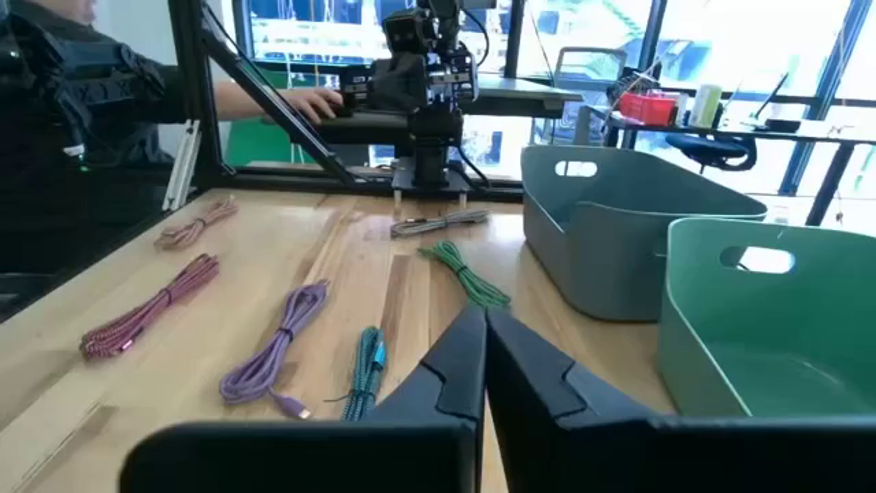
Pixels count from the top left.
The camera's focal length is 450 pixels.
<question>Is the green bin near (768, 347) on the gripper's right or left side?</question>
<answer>Right</answer>
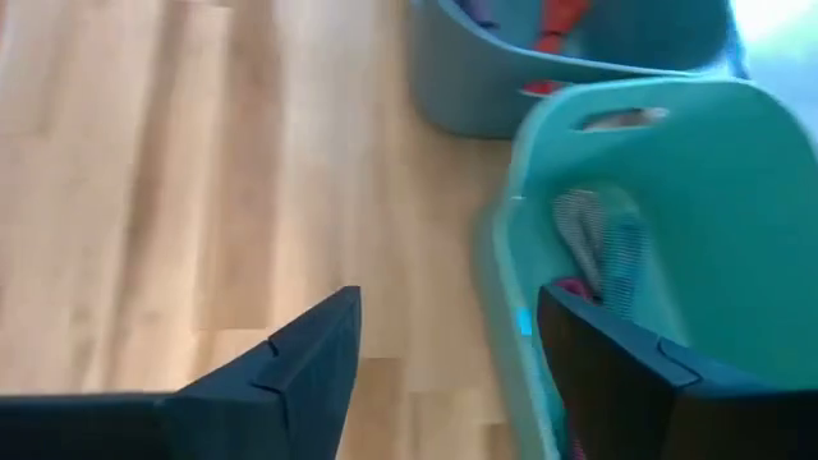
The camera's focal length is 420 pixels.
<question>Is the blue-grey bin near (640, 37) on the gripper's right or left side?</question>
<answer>Right</answer>
